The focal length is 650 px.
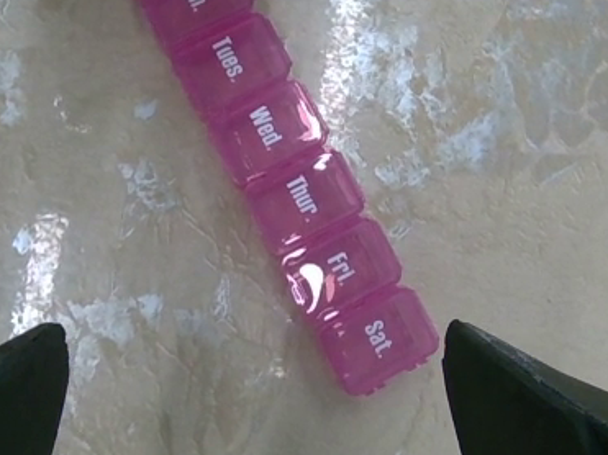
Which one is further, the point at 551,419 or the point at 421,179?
the point at 421,179

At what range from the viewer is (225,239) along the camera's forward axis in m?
0.25

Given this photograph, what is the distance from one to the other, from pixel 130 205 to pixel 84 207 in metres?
0.02

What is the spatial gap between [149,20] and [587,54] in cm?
18.2

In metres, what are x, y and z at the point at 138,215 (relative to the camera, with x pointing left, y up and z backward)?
(0.064, 0.005, -0.245)

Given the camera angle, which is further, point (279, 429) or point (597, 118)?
point (597, 118)

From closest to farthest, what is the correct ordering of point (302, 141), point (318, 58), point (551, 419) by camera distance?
point (551, 419) → point (302, 141) → point (318, 58)

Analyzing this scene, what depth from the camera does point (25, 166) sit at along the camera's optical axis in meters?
0.24

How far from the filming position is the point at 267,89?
0.776 ft

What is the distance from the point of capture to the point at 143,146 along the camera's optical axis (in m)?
0.25

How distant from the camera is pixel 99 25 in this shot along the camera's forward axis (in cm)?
25.2

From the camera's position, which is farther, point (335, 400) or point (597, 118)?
point (597, 118)

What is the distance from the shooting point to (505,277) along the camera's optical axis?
0.868 ft

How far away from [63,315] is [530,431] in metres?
0.18

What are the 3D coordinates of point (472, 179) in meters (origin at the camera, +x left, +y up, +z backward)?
(-0.068, 0.019, -0.268)

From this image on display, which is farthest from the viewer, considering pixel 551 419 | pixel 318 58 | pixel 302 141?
pixel 318 58

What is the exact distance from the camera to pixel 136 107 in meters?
0.25

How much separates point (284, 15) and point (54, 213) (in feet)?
0.40

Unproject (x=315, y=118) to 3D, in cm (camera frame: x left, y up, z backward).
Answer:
(-0.4, 3.9, -23.8)

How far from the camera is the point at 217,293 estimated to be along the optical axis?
246 millimetres

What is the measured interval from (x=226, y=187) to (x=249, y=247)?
0.083 feet

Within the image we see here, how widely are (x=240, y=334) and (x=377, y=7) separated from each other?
144 millimetres

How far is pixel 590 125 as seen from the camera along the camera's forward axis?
27.9 centimetres
